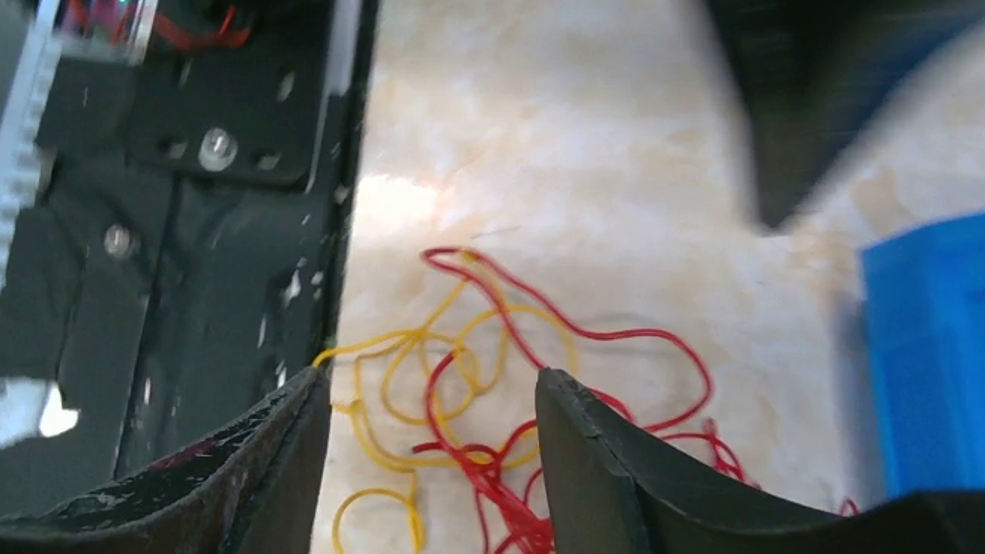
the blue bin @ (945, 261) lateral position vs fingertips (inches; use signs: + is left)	-7.2
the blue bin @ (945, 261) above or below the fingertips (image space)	above
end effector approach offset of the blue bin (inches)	3.1
